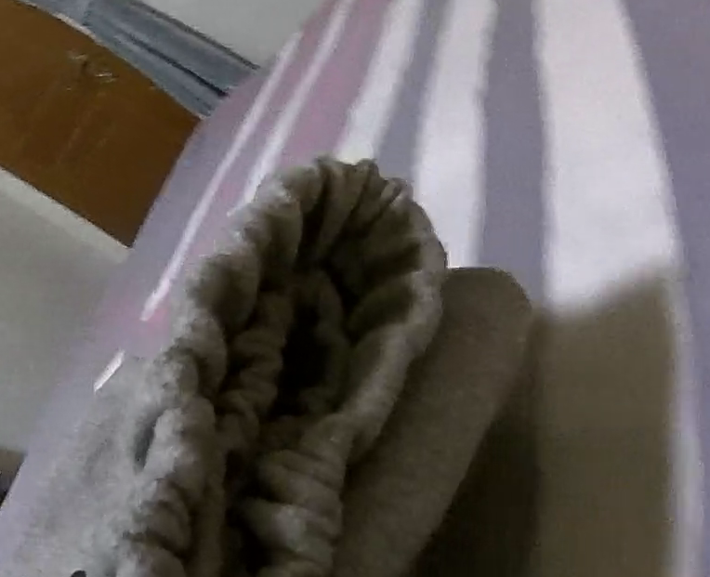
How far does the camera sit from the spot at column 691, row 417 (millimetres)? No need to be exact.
157
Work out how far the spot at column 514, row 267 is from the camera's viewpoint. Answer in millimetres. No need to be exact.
255
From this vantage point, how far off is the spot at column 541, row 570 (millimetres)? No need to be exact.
164
